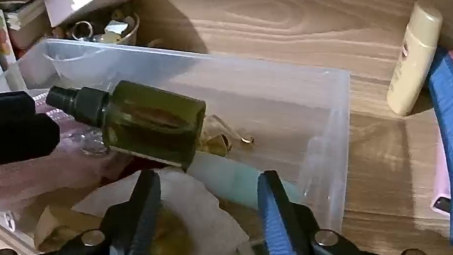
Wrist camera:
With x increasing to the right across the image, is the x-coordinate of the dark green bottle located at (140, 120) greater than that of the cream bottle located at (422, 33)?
no
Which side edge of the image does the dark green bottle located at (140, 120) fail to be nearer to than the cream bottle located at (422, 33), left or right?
right
